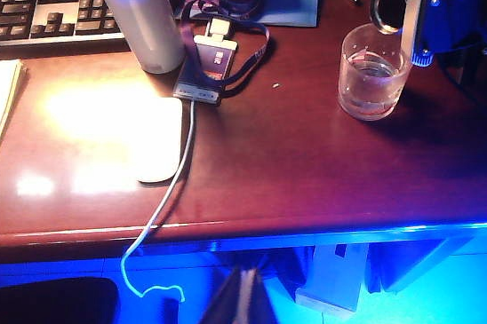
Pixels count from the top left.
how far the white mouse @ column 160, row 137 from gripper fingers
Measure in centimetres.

Around 41.3 centimetres to the white mouse @ column 160, row 137.

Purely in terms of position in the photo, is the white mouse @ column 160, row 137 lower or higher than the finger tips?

In the photo, the white mouse @ column 160, row 137 appears higher than the finger tips.

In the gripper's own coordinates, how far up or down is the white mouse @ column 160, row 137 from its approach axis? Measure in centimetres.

Move the gripper 17.9 centimetres down.

